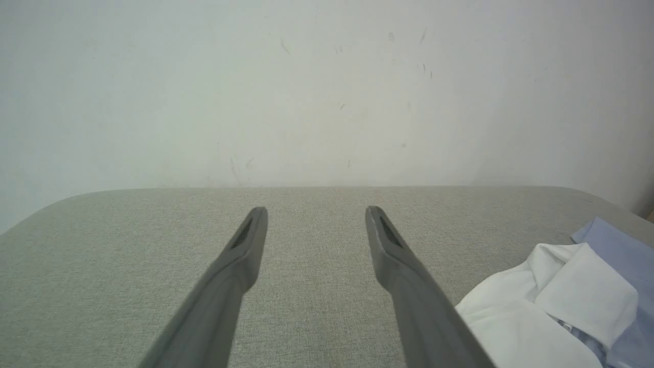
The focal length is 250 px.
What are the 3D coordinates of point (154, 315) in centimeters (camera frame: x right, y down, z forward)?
(-14.4, 11.5, 20.9)

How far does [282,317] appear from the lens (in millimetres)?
210

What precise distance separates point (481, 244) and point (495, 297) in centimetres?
9.5

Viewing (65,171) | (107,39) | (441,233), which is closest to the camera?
(441,233)

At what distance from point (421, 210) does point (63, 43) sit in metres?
0.68

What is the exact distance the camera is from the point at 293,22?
448 millimetres

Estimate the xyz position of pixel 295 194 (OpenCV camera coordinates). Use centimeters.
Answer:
(-4.8, 2.7, 41.9)

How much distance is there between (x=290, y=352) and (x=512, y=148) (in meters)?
0.70

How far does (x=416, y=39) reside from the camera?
48.2 centimetres

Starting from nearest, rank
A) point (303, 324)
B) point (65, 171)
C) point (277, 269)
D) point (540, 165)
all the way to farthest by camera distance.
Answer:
1. point (303, 324)
2. point (277, 269)
3. point (65, 171)
4. point (540, 165)

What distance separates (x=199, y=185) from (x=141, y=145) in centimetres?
14.0

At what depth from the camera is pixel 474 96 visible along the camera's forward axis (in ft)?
1.80

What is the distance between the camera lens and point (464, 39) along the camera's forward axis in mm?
490

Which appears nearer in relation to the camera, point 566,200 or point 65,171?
point 566,200

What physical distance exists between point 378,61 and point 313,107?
0.515ft

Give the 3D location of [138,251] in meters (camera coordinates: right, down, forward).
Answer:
(-0.208, 0.081, 0.277)

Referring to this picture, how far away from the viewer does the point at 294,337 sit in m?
0.20

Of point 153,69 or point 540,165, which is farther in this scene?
point 540,165

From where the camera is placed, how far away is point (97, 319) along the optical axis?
203 mm

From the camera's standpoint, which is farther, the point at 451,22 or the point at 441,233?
the point at 451,22

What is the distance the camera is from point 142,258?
0.27 m

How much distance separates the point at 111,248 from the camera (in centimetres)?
28.0

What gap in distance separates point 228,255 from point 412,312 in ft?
0.18
